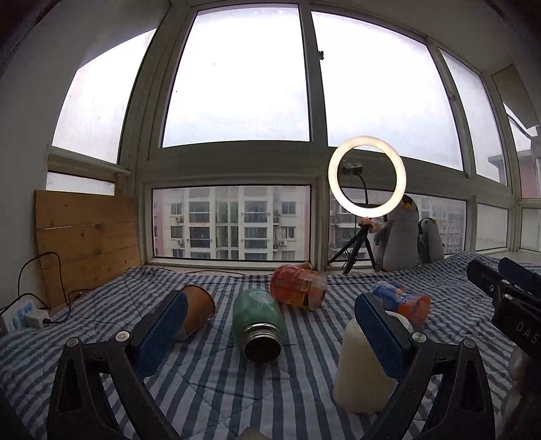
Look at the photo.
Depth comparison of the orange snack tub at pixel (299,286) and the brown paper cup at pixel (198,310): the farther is the orange snack tub.
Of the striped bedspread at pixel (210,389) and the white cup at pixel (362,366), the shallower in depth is the white cup.
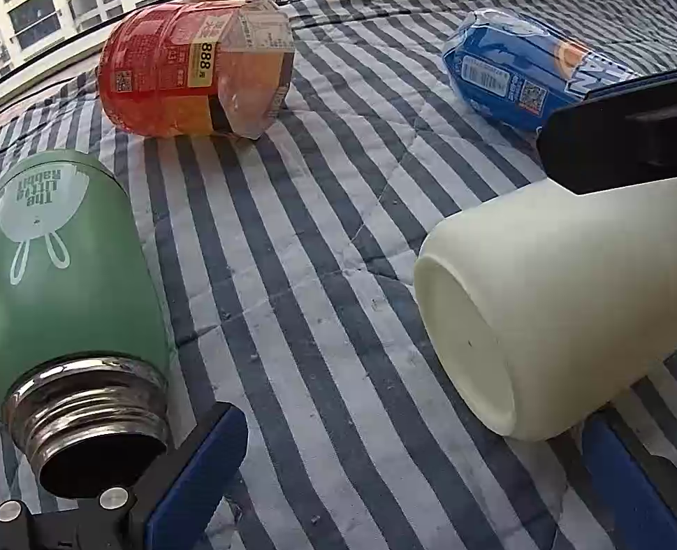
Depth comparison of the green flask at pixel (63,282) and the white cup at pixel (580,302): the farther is the green flask.
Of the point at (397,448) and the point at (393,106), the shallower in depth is the point at (397,448).
